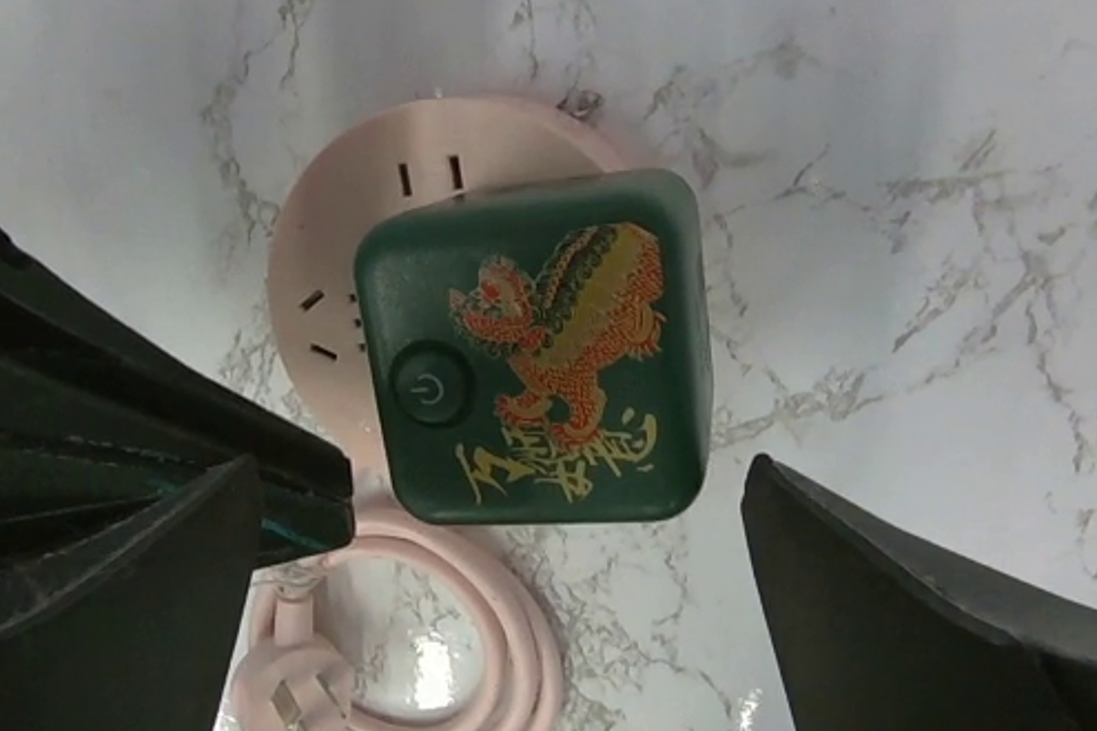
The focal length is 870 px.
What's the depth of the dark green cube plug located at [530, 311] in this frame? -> 140 millimetres
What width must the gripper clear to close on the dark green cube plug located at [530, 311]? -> 57 millimetres
